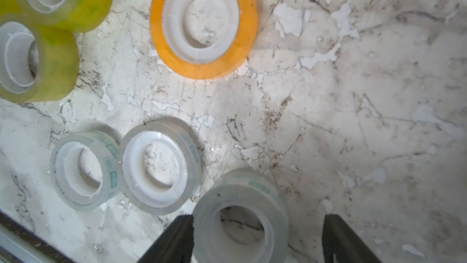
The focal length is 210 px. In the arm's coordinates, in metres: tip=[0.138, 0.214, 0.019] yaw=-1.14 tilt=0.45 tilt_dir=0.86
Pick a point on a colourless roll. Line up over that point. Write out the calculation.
Colourless roll: at (81, 192)
Spot straight below the gripper: (259, 210)
Offset right in the picture ≈ -0.107 m
Offset up in the picture ≈ 0.001 m
Picture right, in the arm's axes = (cos(yaw), sin(yaw)) = (cos(-1.14), sin(-1.14)) = (0.418, -0.909)
Picture up, in the arm's axes = (-sin(yaw), cos(yaw)) = (0.909, 0.418)
Move = offset right × picture right + offset up × picture up = -0.107 × (0.418, -0.909) + 0.001 × (0.909, 0.418) = (-0.044, 0.098) m
Target = tip + move = (0.138, 0.214) + (-0.044, 0.098) = (0.094, 0.312) m
Length of the move = √((-0.044)² + 0.098²) = 0.107 m
Lined up to begin with (within 0.02 m)? 0.107 ≥ 0.02, so no
